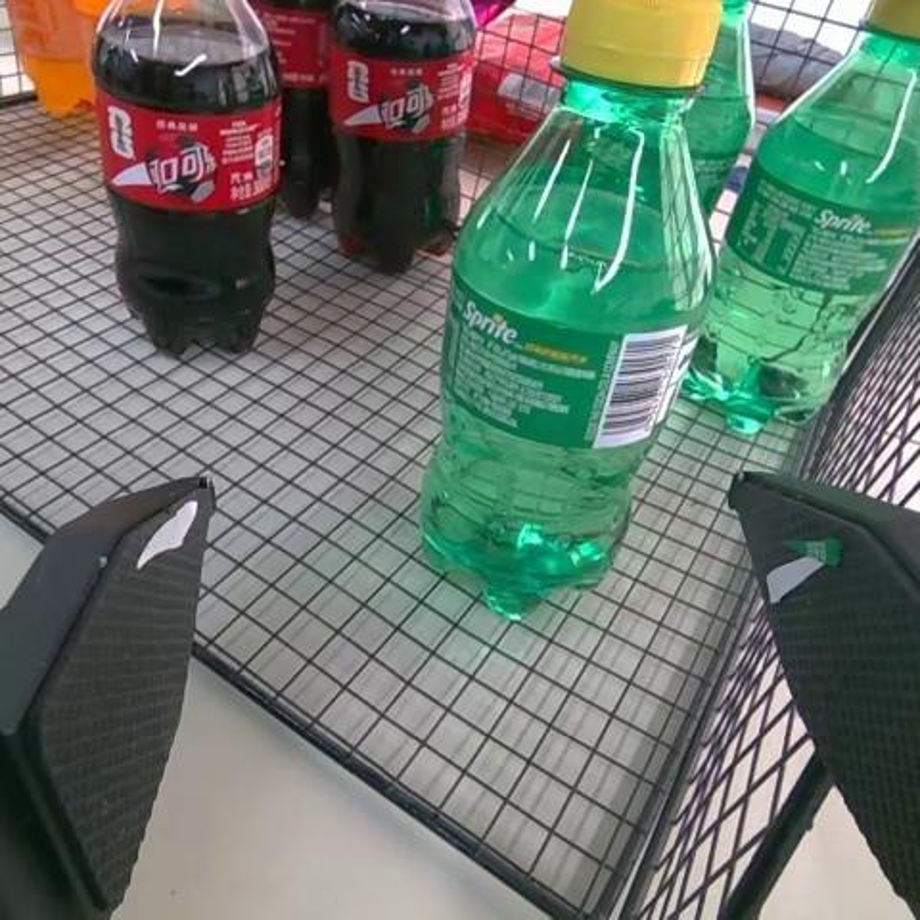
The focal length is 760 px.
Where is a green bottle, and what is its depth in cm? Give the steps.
Position in the image: (850, 171)
Opposite edges: (758, 157), (911, 244)
Size in pixels = √((911 - 758)² + (244 - 157)²) = 176 px
Physical size ≈ 5.8 cm
Distance = focal length · physical size / size in pixels = 760 · 5.8 / 176 = 25.0 cm
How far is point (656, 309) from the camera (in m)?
0.17
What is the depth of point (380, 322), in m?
0.35
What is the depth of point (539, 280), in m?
0.17
